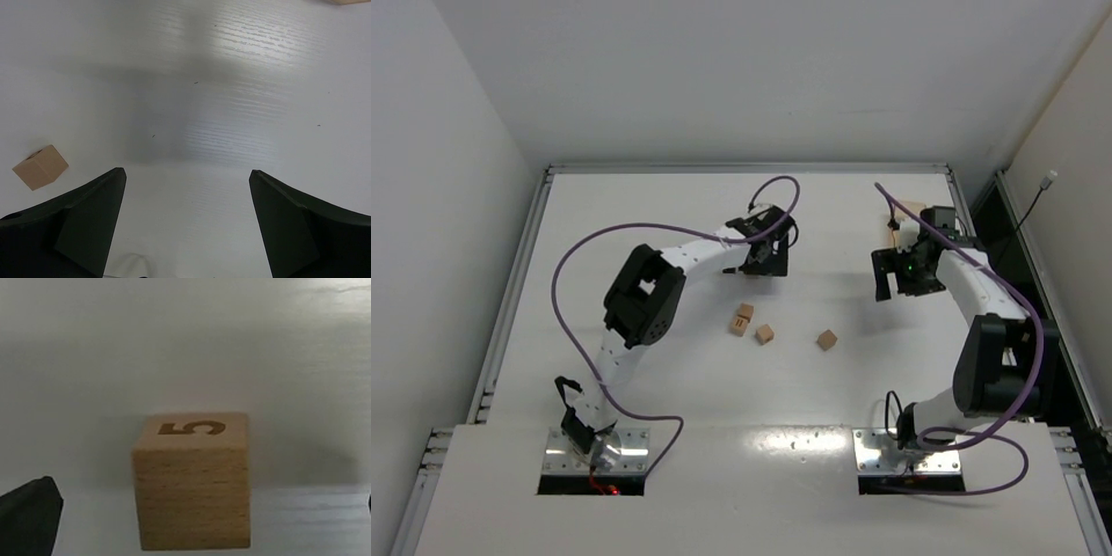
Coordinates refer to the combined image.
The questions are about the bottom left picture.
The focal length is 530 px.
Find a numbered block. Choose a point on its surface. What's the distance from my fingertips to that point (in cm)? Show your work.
Where the fingertips would meet: pixel (211, 490), depth: about 14.9 cm
Numbered block: pixel (192, 482), depth: about 13.6 cm
Ahead = object depth - fingertip depth = 13.6 - 14.9 = -1.3 cm
Right of the fingertips: about -0.4 cm
Down from the fingertips: about -0.4 cm
Total distance = sqrt(ahead^2 + right^2 + down^2) = sqrt((-1.3)^2 + (-0.4)^2 + (-0.4)^2) = 1.4 cm
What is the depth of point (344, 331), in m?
0.150
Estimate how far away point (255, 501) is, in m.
0.168
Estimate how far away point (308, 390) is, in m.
0.156
